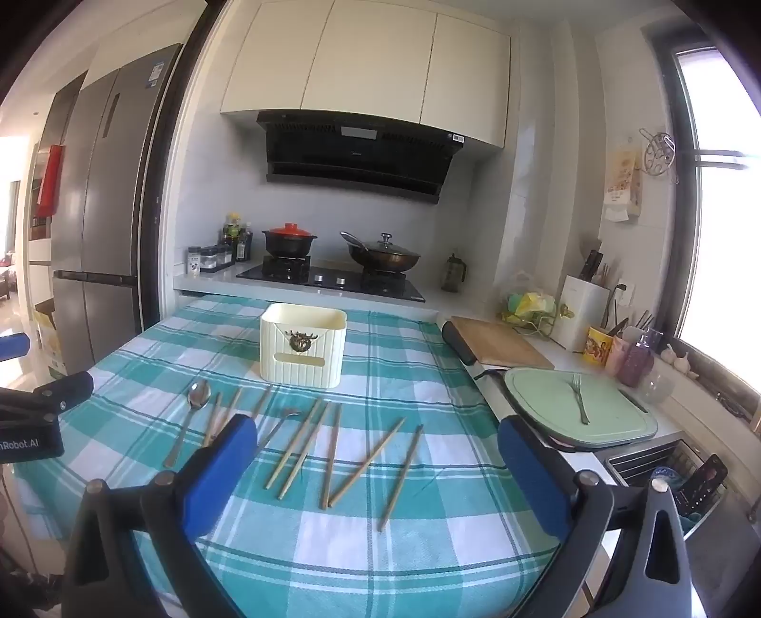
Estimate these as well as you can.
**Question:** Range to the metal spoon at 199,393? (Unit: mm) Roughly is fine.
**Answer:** Close to 428 mm.

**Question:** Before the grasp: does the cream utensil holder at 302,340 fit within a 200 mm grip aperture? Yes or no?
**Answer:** Yes.

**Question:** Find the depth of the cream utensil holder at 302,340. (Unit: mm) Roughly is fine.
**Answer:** It's about 515 mm away.

